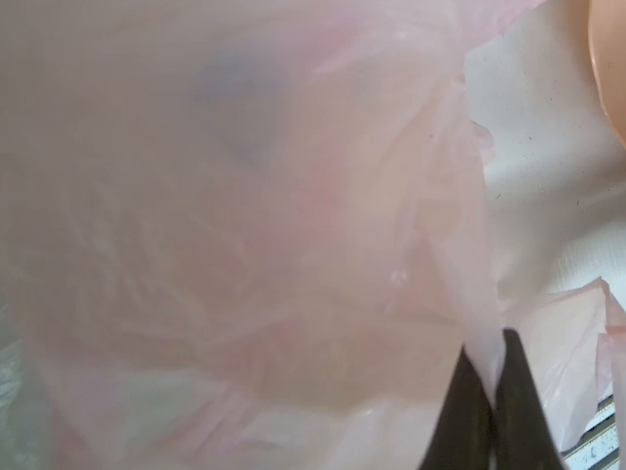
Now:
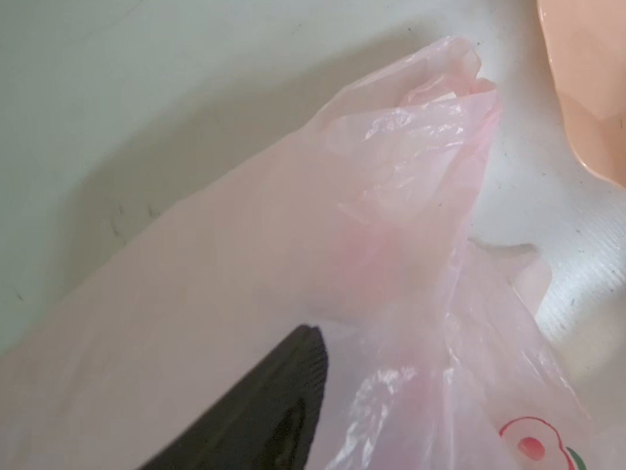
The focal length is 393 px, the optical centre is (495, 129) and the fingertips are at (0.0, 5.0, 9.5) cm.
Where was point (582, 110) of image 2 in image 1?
[590, 30]
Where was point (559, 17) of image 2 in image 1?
out of view
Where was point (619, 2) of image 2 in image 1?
out of view
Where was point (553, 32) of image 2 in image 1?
out of view
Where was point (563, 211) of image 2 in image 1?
[525, 116]
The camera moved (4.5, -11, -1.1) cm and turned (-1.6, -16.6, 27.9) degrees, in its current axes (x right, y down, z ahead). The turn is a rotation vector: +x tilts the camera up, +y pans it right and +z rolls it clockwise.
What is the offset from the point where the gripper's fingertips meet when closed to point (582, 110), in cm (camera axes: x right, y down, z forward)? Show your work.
Match in image 1: (590, 30)
Lens distortion: small
Without the rotation = (590, 30) rotated by (1.6, 16.6, -27.9) degrees = (650, -58)
Shift in y = -58 − 110 = -168 px
Pixels from centre = -58 − 129 = -187 px
Depth = (focal length × move down − pixels from centre × move ahead) ÷ shift = (393 × (-11) − (-187) × (-1.1)) ÷ (-168) = (-4323 − 205.7) ÷ (-168) = -4528.7 ÷ (-168) = 27.0 cm
Right of the camera = (x − centre x) × depth ÷ focal length = (582 − 495) × 27.0 ÷ 393 = 6.0 cm
Down from the camera = (y − centre y) × depth ÷ focal length = (110 − 129) × 27.0 ÷ 393 = -1.3 cm
From the fingertips = (right, down, depth) − fingertips = (6.0, -1.3, 27.0) − (0.0, 5.0, 9.5) = (6.0, -6.3, 17.5) cm
Between the fingers? no
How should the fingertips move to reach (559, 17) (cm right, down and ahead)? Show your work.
Match in image 1: out of view, so can't triangulate
Depth by eye ≈ 26.5 cm
Right of the camera ≈ 4.3 cm
Down from the camera ≈ -7.1 cm
From the fingertips = (right, down, depth) − fingertips = (4.3, -7.1, 26.5) − (0.0, 5.0, 9.5) = (4.3, -12.1, 17.0) cm
Between the fingers? no
